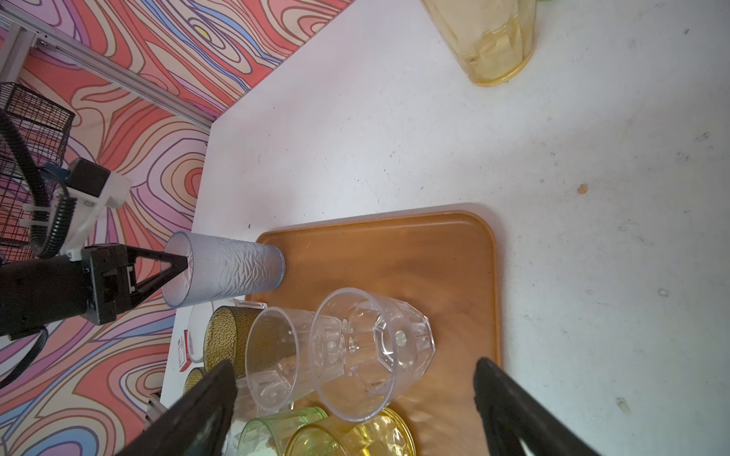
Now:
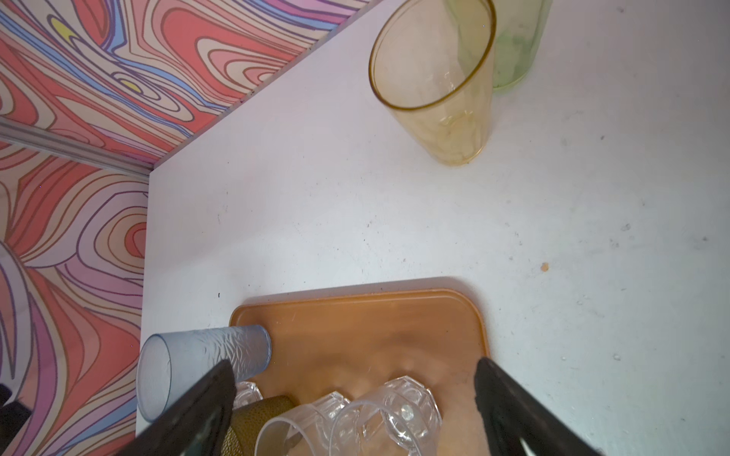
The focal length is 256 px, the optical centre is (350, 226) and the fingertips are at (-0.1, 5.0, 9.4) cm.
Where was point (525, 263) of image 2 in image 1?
[558, 186]
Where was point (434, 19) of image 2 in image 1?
out of view
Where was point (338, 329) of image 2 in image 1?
[347, 255]
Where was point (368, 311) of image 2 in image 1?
[378, 238]
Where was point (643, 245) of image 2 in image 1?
[726, 156]
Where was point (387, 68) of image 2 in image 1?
out of view
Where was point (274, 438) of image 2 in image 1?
[269, 332]
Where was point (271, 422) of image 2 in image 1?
[266, 311]
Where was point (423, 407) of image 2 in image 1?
[418, 335]
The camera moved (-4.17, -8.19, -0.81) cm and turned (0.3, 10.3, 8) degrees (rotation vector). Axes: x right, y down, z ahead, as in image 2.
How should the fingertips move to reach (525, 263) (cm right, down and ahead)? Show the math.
In image 1: (558, 186)
Lens distortion: small
With the camera's turn undone = (558, 186) rotated by (-0.3, -10.3, -8) degrees = (484, 169)
Parallax in y = 169 - 263 = -94 px
Pixels from centre = 169 - 226 = -57 px
Depth = (focal length * move down - pixels from centre * move ahead) / parallax = (256 * (-8.19) - (-57) * (-0.81)) / (-94) = (-2096.64 - 46.17) / (-94) = -2142.81 / (-94) = 22.8 cm
Right of the camera ~ 15.6 cm
Down from the camera ~ 3.1 cm
Offset = (right, down, depth) - fingertips = (15.6, 3.1, 22.8) - (-0.1, 5.0, 9.4) = (15.7, -1.9, 13.4) cm
Between the fingers? no
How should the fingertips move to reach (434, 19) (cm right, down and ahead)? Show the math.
In image 1: out of view, so can't triangulate
Estimated depth ~ 19.2 cm
Right of the camera ~ 6.4 cm
Down from the camera ~ -14.6 cm
Offset = (right, down, depth) - fingertips = (6.4, -14.6, 19.2) - (-0.1, 5.0, 9.4) = (6.5, -19.6, 9.8) cm
Between the fingers? no
